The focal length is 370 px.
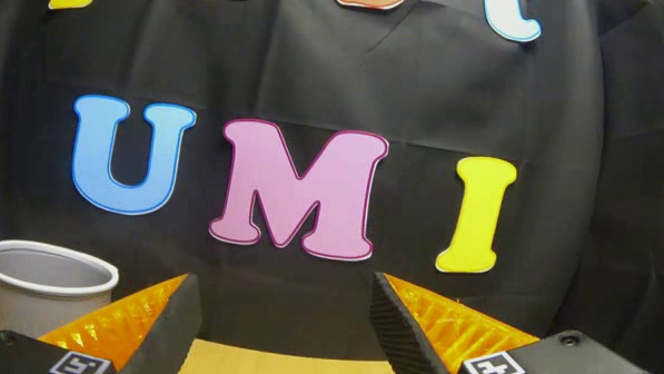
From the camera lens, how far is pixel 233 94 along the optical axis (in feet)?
2.310

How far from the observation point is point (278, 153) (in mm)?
710

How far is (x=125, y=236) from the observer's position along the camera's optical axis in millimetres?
698

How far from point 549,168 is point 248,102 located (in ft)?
2.380

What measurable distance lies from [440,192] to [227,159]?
1.489ft

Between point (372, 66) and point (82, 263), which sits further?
point (372, 66)

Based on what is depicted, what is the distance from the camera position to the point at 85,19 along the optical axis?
26.30 inches

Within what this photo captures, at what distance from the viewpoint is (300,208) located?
0.715 m

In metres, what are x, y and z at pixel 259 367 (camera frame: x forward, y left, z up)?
(0.666, 0.133, -0.450)

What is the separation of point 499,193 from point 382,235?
0.287 metres

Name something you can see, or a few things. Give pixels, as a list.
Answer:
- bin (46, 285)

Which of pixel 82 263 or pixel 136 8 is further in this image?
pixel 136 8

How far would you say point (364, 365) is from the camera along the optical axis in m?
0.734

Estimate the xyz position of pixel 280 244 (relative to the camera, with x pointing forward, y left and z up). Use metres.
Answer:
(0.717, 0.101, -0.135)

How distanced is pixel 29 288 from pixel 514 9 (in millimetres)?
1142

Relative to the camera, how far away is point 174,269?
0.709 meters

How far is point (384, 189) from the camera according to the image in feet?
2.386
